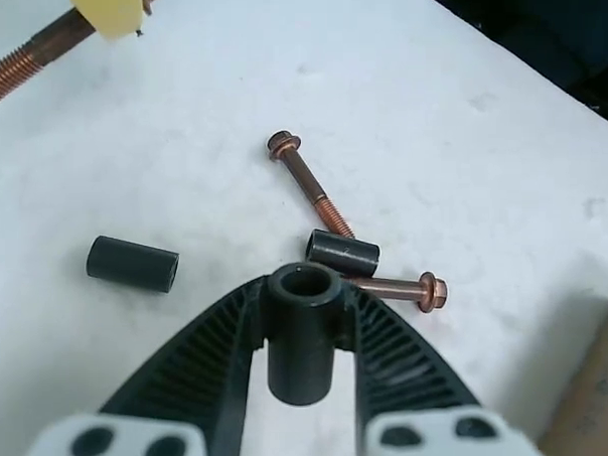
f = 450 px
Prompt: How far off is the gripped bolt seen at [29, 51] from the cardboard box seen at [603, 409]?
1. 17 centimetres 2. 12 centimetres 3. 25 centimetres 4. 36 centimetres
Response: 3

Prompt: Relative to the camera, is the spot at pixel [371, 210] nearer than the cardboard box seen at [603, 409]?
1. Yes 2. No
Response: 2

Prompt: For this photo, is the spot at pixel [124, 131] or the gripped bolt seen at [29, 51] closer to the camera?
1. the gripped bolt seen at [29, 51] 2. the spot at pixel [124, 131]
Response: 1

Prompt: In terms of distance to the camera, which is greater: the spot at pixel [604, 265] or the spot at pixel [145, 245]?
1. the spot at pixel [145, 245] 2. the spot at pixel [604, 265]
Response: 2

Prompt: Is the distance from the camera to the spot at pixel [482, 425] greater than the distance to the spot at pixel [511, 140]?
1. No 2. Yes
Response: 1

Prompt: Give me the depth of the spot at pixel [570, 267].
1. 6 centimetres 2. 56 centimetres 3. 26 centimetres 4. 12 centimetres
Response: 3

Prompt: Measure the straight-line distance from the spot at pixel [145, 245] to the spot at pixel [124, 131].
1. 7 centimetres 2. 5 centimetres
Response: 1

